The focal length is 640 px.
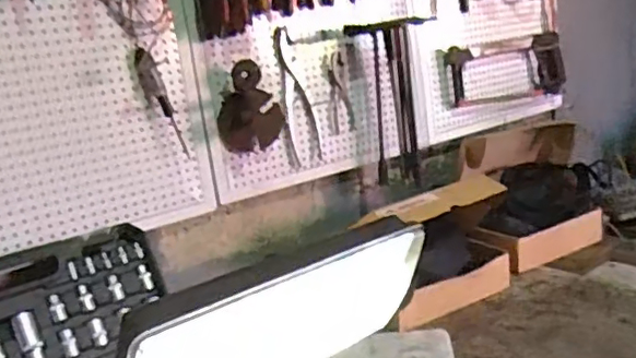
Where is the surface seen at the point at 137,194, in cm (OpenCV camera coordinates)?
(-28.7, 2.5, 101.4)

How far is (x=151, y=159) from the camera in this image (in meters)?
1.023

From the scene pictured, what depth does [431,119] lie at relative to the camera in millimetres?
1372

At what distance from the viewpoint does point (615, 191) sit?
4.753 feet

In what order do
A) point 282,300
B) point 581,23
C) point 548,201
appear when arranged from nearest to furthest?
point 282,300, point 548,201, point 581,23

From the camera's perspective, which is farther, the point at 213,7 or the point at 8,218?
the point at 213,7

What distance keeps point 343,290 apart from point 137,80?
63.8 cm

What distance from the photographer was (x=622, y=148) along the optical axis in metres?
1.833

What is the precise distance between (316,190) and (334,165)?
0.210 ft

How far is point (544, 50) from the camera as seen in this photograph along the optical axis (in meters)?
1.548

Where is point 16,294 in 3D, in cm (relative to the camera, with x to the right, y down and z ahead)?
(-41.0, 15.7, 87.2)

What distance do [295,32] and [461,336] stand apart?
1.953 ft

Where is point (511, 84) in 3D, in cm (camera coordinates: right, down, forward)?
(45.2, -22.0, 149.2)

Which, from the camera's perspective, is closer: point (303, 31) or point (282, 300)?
point (282, 300)

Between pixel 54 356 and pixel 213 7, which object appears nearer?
pixel 54 356

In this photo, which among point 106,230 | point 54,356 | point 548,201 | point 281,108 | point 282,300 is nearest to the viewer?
point 282,300

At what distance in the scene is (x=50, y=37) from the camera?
938mm

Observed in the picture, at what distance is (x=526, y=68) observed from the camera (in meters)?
1.519

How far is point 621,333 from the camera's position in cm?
99.1

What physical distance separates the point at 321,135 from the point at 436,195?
0.242 meters

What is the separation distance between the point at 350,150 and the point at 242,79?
0.286 metres

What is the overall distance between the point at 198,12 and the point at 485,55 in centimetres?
67.4

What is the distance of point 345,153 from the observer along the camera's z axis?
1.243 metres
